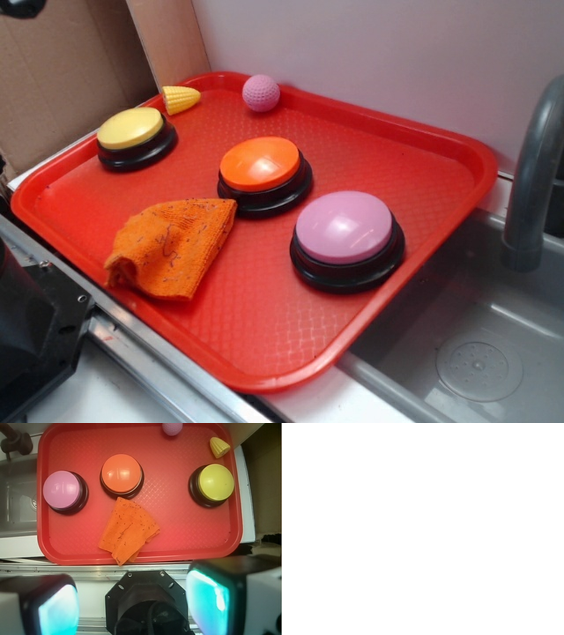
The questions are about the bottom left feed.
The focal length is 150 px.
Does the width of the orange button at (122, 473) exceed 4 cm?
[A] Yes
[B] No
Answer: [A]
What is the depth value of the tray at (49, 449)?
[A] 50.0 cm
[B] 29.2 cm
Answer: [B]
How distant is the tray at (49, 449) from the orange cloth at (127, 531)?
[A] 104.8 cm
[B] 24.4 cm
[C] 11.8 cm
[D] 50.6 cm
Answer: [B]
